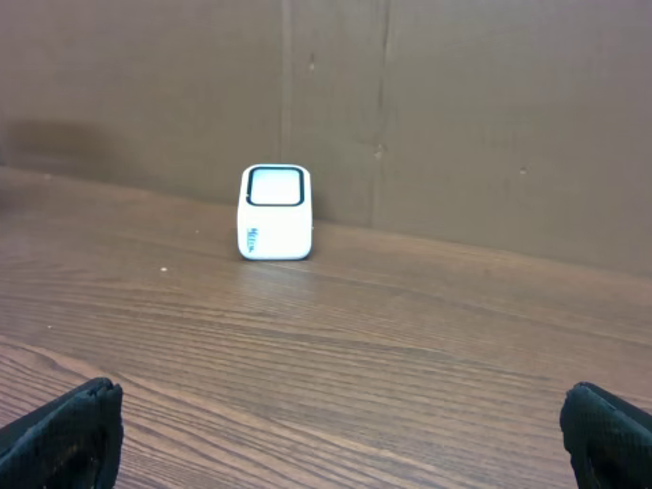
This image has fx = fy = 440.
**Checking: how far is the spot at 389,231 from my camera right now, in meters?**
The estimated depth of the spot at 389,231 from the camera is 0.646 m.

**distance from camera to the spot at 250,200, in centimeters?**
The distance from the camera to the spot at 250,200 is 55.0 cm.

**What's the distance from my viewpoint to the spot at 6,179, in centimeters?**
The z-distance from the camera to the spot at 6,179 is 80.4 cm.

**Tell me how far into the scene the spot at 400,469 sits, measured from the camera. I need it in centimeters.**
The depth of the spot at 400,469 is 29.1 cm.

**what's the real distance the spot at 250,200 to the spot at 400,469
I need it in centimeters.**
Going straight from the spot at 250,200 to the spot at 400,469 covers 35.9 cm.

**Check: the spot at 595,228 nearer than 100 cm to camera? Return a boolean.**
true

